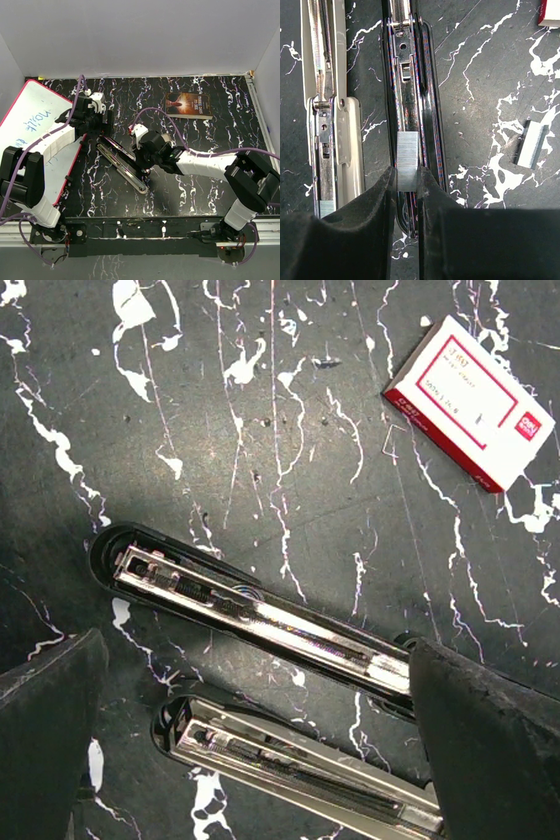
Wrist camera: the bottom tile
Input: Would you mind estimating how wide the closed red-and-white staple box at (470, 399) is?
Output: It measures about 1.6 in.
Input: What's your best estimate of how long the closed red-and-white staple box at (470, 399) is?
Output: 2.8 in, roughly.
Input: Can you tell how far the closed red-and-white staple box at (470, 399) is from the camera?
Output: Looks like 8.8 in.
